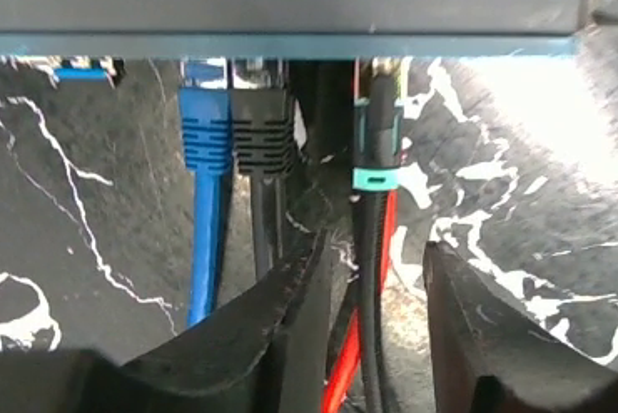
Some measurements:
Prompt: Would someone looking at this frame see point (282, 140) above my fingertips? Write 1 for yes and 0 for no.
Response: 1

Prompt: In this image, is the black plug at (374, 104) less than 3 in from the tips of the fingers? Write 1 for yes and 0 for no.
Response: 1

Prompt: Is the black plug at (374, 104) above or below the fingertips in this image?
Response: above

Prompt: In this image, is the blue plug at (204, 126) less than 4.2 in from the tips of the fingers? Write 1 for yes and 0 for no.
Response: 1

